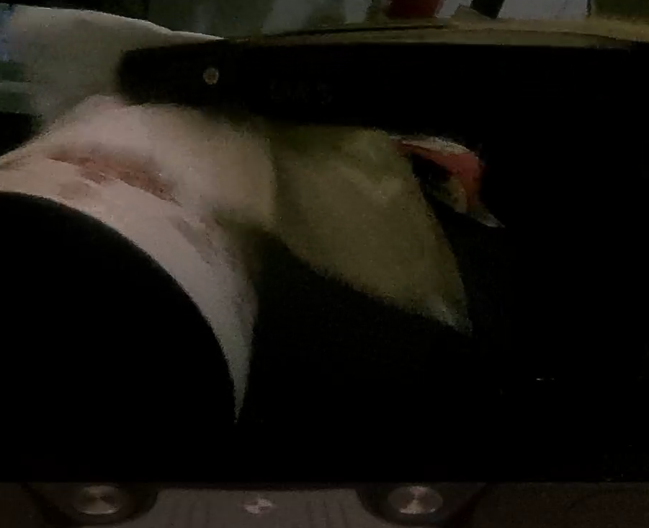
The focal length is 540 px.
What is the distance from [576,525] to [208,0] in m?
0.676

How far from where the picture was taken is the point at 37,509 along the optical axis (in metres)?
0.063

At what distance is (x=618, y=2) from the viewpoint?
13.6 centimetres

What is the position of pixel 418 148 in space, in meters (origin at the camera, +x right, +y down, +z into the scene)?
(0.078, -0.091, 0.426)

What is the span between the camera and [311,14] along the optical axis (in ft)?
2.296

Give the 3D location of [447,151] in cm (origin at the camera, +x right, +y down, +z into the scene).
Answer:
(10.1, -8.9, 42.4)

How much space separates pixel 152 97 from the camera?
0.452 ft

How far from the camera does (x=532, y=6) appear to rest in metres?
0.941

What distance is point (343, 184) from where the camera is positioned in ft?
0.433

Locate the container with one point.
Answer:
(119, 235)

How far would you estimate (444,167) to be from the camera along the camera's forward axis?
414mm

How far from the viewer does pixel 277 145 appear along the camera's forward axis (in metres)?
0.131
